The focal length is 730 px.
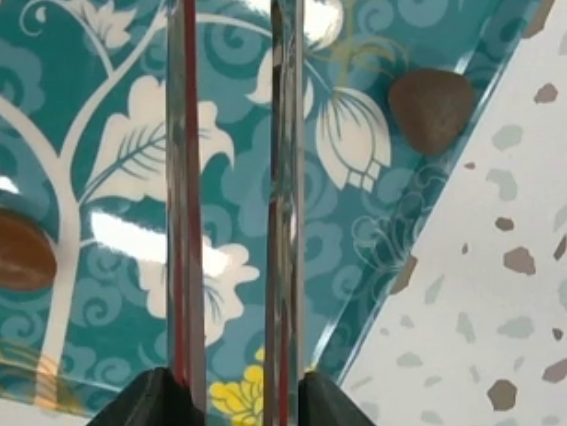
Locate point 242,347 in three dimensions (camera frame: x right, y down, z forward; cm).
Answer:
(-1.8, 5.8, 30.8)

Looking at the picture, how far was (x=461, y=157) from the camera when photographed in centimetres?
32.0

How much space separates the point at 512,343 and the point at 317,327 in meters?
0.109

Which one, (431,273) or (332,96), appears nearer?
(332,96)

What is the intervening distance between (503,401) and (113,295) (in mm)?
211

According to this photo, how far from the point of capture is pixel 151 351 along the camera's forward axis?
29.6 centimetres

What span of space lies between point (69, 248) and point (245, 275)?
72 millimetres

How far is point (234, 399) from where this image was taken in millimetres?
316

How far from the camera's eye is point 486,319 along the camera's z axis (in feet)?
1.151

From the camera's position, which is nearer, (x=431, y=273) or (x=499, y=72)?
(x=499, y=72)

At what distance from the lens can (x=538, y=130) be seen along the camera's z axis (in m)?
0.327

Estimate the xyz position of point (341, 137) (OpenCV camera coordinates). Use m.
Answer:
(0.022, -0.029, 0.294)

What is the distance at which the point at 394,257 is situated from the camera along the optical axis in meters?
0.306

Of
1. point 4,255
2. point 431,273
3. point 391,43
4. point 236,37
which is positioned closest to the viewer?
point 4,255

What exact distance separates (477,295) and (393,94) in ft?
0.387

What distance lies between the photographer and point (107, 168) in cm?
26.7

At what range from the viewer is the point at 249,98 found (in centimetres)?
27.7

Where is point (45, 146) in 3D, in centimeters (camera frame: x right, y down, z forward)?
(-8.5, -2.3, 25.8)

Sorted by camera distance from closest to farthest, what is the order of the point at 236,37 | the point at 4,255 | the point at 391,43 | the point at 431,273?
the point at 4,255 < the point at 236,37 < the point at 391,43 < the point at 431,273

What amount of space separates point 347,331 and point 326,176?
6.9cm

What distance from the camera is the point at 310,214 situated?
0.299 meters

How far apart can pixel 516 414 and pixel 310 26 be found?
0.229 m

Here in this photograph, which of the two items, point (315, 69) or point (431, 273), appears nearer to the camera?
point (315, 69)
